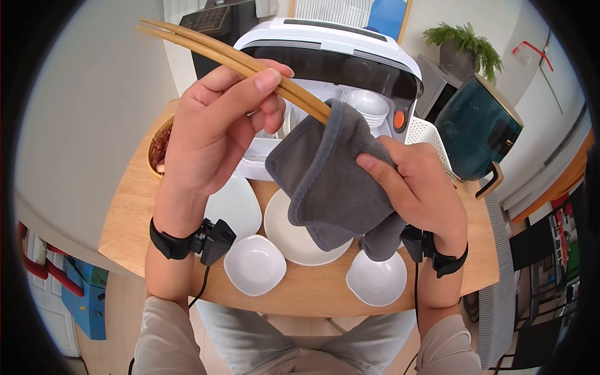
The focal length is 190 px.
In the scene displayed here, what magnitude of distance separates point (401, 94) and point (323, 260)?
0.465 metres

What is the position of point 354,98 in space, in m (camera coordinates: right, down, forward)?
(0.118, -0.235, 0.429)

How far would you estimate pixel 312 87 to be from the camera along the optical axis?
1.546 ft

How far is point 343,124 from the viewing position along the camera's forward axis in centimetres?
12.9

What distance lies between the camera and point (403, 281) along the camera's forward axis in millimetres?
291

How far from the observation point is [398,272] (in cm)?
29.8

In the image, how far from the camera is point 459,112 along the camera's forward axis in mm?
366

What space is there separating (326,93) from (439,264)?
0.468 metres

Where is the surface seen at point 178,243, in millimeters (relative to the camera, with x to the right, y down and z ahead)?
(-138, 54, 167)

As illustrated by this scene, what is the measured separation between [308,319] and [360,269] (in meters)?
0.827

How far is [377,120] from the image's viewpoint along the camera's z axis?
0.429m

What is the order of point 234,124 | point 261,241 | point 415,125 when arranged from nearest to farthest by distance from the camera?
point 234,124 → point 261,241 → point 415,125

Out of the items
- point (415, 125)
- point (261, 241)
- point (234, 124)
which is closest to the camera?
point (234, 124)

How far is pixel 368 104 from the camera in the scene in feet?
1.447

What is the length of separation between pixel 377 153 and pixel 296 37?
0.243 metres

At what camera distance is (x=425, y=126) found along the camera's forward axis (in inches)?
18.05

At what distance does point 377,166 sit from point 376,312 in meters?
0.302

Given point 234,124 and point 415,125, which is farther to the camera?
point 415,125

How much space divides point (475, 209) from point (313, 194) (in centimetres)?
58.1

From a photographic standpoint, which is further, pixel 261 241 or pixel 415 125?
pixel 415 125

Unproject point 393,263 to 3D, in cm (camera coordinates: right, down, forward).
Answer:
(15.8, 13.0, 31.2)

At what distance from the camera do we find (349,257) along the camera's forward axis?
0.347 metres
